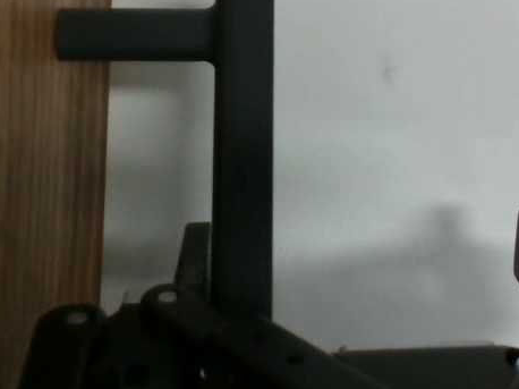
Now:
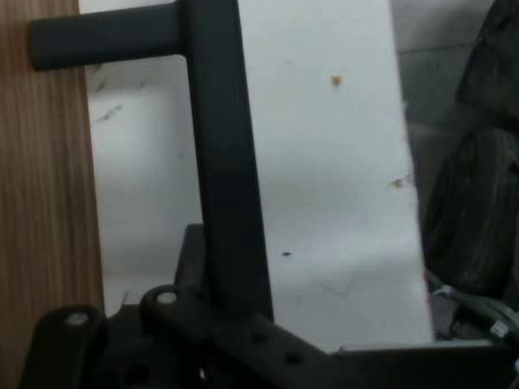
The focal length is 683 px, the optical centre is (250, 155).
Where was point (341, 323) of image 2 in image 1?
out of view
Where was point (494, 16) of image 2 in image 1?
out of view
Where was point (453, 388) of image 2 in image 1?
on the gripper
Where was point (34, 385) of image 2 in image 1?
on the gripper
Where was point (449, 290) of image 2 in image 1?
out of view
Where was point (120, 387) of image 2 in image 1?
on the gripper
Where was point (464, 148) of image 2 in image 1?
out of view
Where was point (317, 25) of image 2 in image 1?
out of view
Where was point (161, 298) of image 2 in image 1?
on the gripper
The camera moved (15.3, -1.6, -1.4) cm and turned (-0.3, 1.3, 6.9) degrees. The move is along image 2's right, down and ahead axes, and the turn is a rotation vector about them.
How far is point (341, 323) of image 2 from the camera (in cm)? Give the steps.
Same point in image 1: out of view, so can't triangulate
Depth ≈ 23.0 cm
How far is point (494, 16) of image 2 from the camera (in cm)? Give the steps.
Same point in image 1: out of view, so can't triangulate
Depth ≈ 64.6 cm
